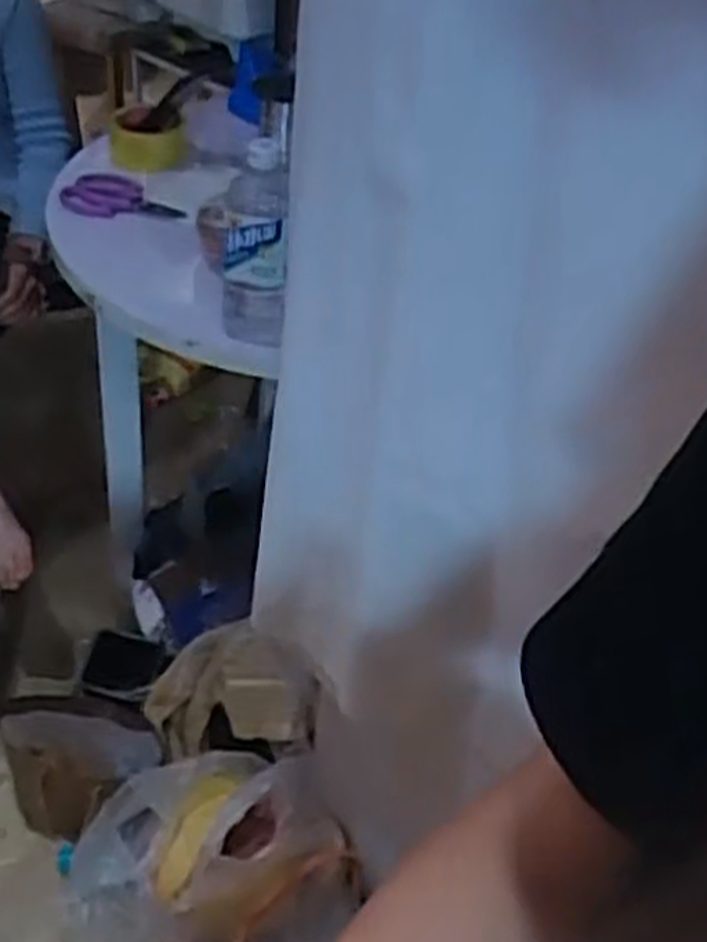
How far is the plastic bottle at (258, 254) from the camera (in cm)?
103.7
